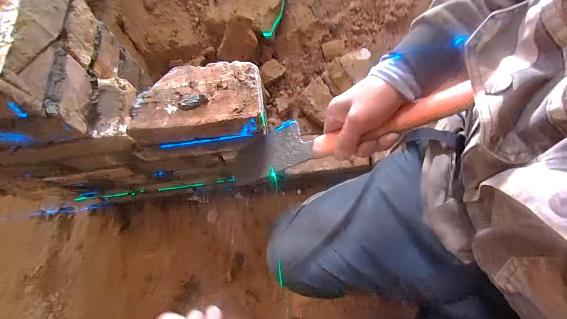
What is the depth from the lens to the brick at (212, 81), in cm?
43.0
